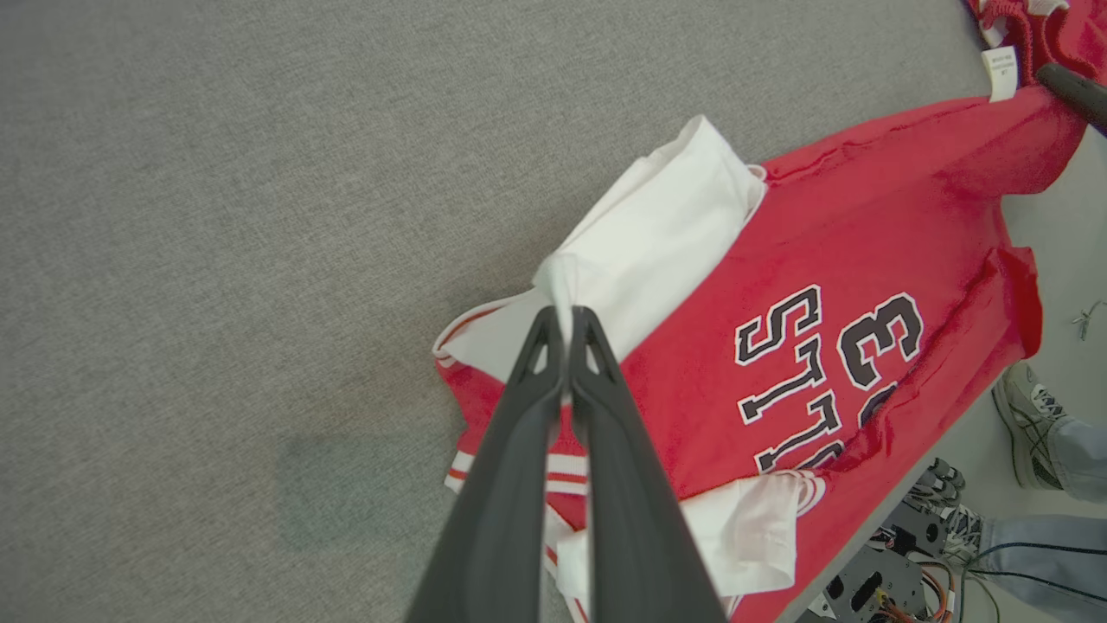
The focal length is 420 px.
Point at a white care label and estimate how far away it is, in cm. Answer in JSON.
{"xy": [1001, 61], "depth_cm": 24.6}
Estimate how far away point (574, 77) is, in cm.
22.8
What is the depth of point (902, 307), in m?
0.27
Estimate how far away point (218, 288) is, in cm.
17.1
